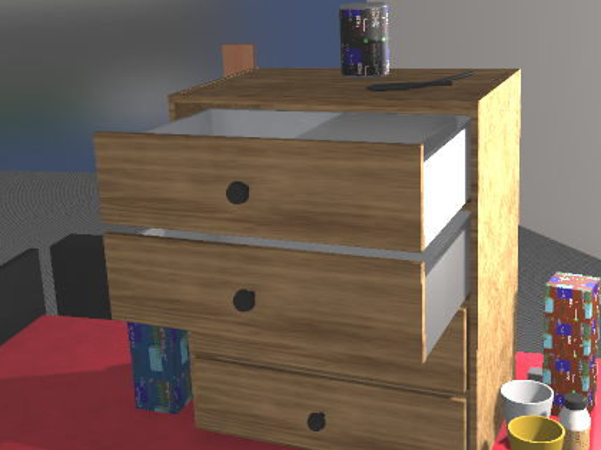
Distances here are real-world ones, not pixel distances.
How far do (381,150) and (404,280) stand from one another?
15.0cm

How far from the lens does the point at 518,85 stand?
1398 millimetres

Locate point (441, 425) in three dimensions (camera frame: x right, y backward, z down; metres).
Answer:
(0.196, -1.297, 0.279)

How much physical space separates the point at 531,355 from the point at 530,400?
274 mm

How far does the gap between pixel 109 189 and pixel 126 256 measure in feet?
0.297

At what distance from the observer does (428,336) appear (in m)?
1.076

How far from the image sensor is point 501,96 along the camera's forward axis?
1.284m

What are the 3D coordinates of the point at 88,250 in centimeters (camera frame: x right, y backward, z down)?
(-63.7, -272.0, 7.7)

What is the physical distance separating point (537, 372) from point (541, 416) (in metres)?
0.257

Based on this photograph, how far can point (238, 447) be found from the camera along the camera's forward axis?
4.692ft

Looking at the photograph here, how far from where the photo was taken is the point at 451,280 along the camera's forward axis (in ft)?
3.809

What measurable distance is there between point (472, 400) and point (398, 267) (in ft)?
1.118

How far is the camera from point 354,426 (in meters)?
1.355

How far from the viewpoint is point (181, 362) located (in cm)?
153.8

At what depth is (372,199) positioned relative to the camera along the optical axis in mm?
1020

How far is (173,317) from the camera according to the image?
1.176m

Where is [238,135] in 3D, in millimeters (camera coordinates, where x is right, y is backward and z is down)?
(-95, -1396, -138)
